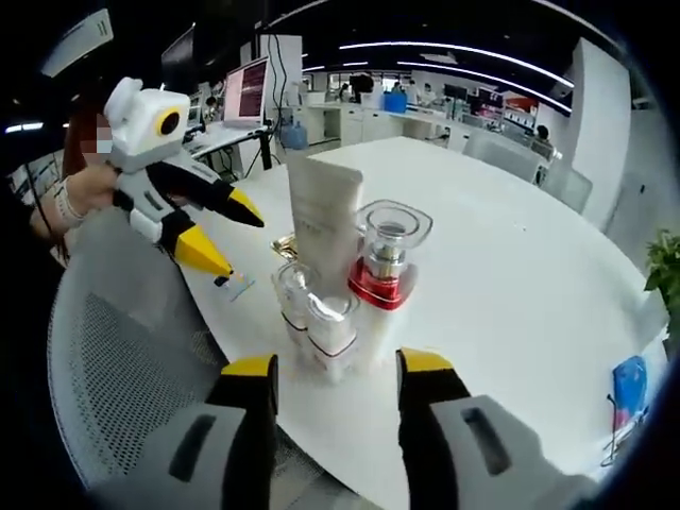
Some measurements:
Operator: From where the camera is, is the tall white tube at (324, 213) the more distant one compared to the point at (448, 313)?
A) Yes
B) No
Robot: B) No
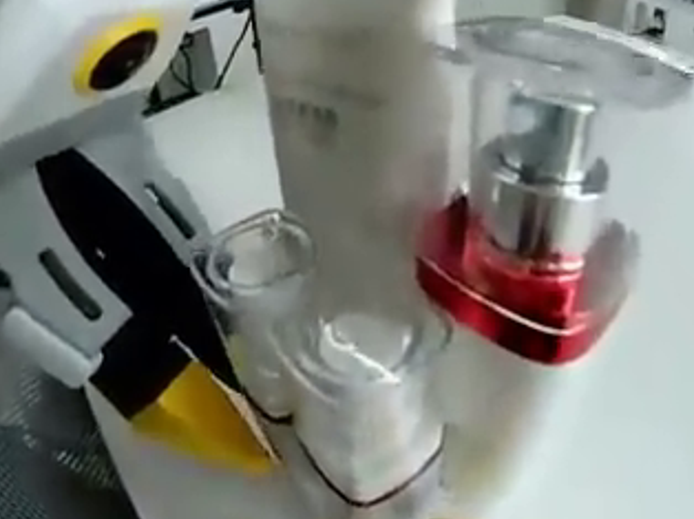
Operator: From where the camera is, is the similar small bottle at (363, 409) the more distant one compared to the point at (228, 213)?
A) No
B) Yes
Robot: A) No
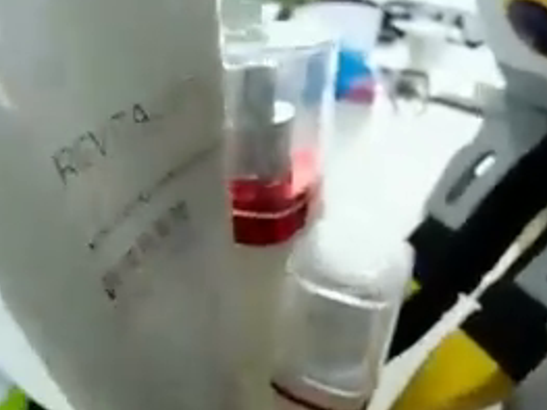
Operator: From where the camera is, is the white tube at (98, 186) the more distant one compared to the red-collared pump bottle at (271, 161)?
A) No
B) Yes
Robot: A) No
